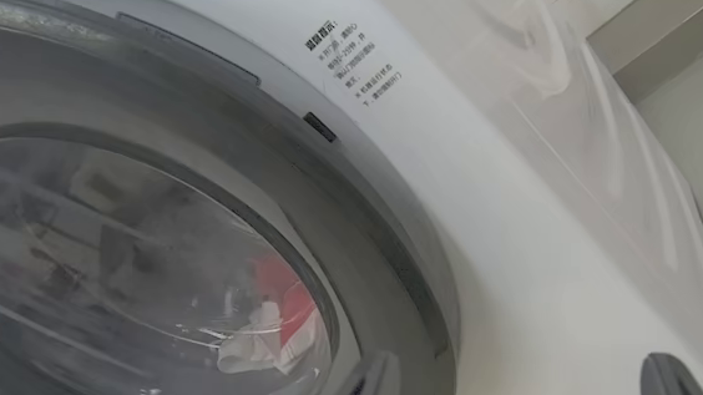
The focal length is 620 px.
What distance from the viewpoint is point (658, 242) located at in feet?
1.676

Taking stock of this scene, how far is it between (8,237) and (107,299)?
0.113 metres

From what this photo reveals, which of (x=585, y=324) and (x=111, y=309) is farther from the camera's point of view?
(x=111, y=309)

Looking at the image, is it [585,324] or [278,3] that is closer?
[278,3]

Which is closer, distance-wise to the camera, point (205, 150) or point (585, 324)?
point (205, 150)

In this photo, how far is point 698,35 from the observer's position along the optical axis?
107.3 centimetres

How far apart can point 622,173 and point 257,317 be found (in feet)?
1.290

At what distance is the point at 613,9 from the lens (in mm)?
1311

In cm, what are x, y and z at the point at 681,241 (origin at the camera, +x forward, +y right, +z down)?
(59.2, 34.0, 3.8)

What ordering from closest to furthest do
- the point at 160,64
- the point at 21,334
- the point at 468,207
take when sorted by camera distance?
the point at 160,64 → the point at 468,207 → the point at 21,334

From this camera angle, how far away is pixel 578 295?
0.416m

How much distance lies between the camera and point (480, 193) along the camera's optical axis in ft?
1.283

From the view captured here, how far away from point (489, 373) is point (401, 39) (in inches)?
10.61

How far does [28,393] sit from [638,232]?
0.565 meters

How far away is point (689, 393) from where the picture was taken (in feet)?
0.260

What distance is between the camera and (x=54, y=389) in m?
0.611

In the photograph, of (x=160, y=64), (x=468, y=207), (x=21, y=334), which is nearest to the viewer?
(x=160, y=64)

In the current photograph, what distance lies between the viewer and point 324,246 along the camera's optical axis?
0.380 metres

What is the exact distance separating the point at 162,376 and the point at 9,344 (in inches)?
5.00

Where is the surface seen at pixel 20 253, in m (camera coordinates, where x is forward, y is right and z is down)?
(0.579, -0.270, 0.051)

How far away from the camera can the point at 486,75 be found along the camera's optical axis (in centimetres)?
40.8

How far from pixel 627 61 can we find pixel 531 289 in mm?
882

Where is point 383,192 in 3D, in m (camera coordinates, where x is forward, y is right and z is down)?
(0.373, 0.018, -0.002)
